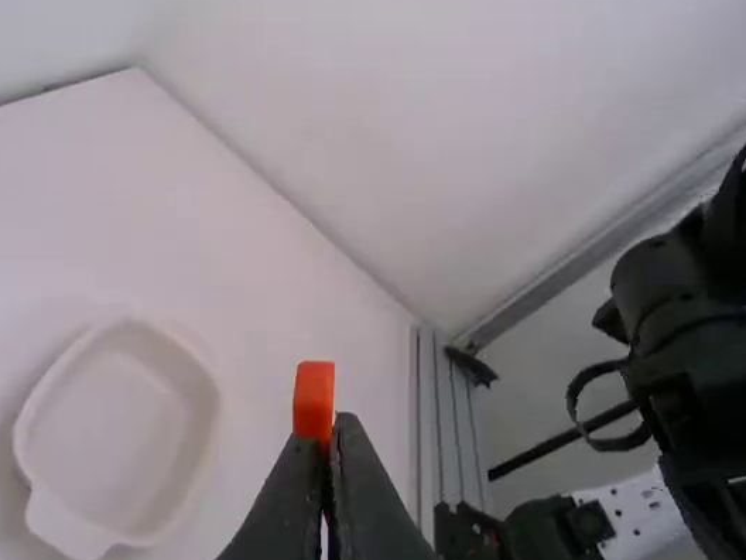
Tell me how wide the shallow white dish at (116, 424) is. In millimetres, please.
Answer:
about 147 millimetres
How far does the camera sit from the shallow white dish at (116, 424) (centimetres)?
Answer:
about 46.5 centimetres
